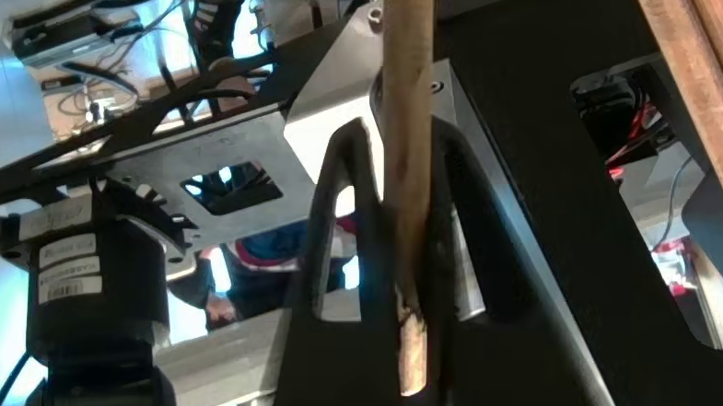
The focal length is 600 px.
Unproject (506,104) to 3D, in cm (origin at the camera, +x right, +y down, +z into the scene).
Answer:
(7.0, -4.8, 29.2)

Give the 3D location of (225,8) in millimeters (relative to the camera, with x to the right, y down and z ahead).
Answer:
(-294, -416, 1241)

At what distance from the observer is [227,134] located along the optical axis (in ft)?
1.079

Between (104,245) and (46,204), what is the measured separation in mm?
44

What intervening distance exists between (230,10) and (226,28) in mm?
44

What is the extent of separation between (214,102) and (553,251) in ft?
0.640

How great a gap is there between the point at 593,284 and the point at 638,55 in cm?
11.7

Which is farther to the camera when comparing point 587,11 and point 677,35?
point 587,11

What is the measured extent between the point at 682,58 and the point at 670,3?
10 millimetres

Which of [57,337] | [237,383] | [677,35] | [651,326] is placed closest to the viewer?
[677,35]

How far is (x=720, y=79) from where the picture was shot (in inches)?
4.13

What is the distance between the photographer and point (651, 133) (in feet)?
1.326

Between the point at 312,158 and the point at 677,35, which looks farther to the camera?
the point at 312,158

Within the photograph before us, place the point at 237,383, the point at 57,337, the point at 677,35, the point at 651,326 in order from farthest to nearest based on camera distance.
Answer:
1. the point at 237,383
2. the point at 57,337
3. the point at 651,326
4. the point at 677,35

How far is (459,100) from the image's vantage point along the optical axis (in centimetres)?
31.0

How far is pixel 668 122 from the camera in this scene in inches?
15.34

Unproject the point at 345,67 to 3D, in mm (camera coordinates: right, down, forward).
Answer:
(-9, -73, 318)

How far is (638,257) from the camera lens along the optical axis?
0.839 ft

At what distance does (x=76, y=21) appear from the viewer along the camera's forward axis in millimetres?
1152

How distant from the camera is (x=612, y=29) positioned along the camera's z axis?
29.6cm

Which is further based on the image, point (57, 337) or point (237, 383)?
point (237, 383)

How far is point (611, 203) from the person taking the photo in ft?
0.874

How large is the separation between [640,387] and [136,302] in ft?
0.885
